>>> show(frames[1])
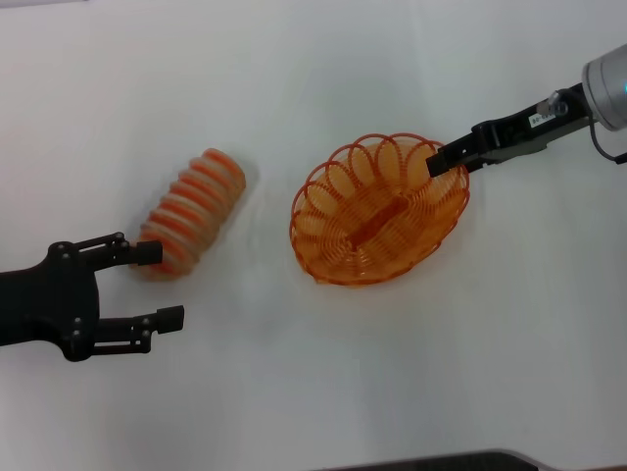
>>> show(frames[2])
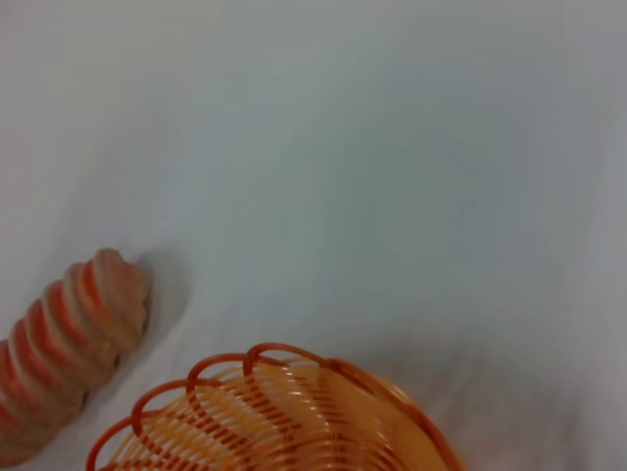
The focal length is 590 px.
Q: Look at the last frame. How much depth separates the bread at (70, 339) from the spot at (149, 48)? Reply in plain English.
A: About 12.7 cm further away.
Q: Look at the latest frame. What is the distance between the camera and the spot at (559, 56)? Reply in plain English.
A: It's roughly 27.0 cm from the lens.
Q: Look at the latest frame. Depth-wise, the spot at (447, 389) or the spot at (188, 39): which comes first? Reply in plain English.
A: I'd say the spot at (447, 389).
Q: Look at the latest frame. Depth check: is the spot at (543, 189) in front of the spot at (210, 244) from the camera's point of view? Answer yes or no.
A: yes
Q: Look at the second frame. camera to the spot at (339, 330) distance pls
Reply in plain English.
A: Estimated at 28.1 cm.
